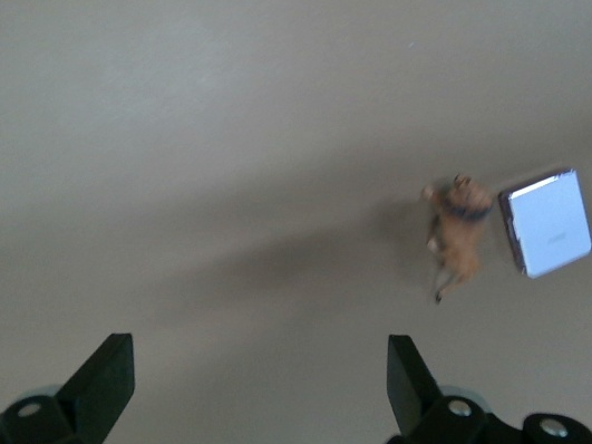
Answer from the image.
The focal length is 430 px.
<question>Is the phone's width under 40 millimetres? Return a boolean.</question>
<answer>false</answer>
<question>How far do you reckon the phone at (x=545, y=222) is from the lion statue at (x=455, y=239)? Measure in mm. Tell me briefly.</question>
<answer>Estimated: 93 millimetres.</answer>
